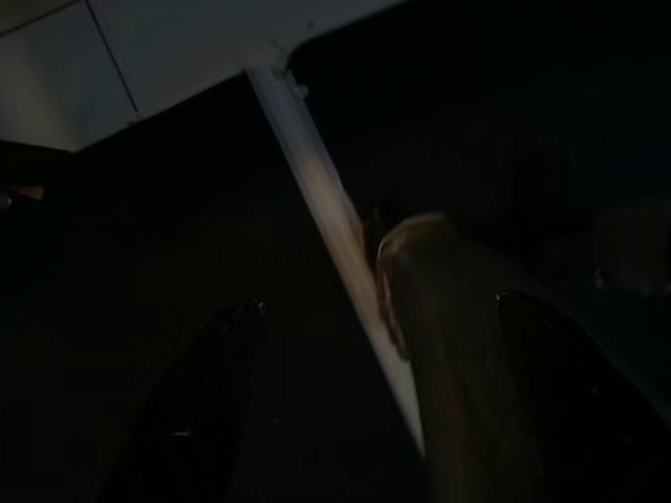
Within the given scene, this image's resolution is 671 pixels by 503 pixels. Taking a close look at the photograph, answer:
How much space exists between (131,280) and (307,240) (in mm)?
259

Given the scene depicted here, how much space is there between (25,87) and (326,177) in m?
0.433

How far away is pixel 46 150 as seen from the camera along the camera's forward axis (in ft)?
1.923

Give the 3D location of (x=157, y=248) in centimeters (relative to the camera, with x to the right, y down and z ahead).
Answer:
(-25.6, 0.0, 59.6)

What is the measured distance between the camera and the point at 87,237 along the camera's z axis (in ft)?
1.961

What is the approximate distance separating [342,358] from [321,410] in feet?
0.281

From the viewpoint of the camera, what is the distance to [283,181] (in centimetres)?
58.7

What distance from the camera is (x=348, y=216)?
0.592 m

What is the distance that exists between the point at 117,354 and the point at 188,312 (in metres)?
0.126

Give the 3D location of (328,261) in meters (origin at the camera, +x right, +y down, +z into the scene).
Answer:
(-0.015, 0.018, 0.601)

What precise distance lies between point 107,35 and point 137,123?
0.408 ft

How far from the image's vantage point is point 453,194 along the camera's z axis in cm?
58.3

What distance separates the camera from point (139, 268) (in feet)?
1.969

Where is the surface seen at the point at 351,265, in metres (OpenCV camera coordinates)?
(0.017, 0.024, 0.611)

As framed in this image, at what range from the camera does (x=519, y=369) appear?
9.3 cm

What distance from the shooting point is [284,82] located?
1.877ft

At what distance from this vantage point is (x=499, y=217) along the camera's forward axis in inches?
23.20

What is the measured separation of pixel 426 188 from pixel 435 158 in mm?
42
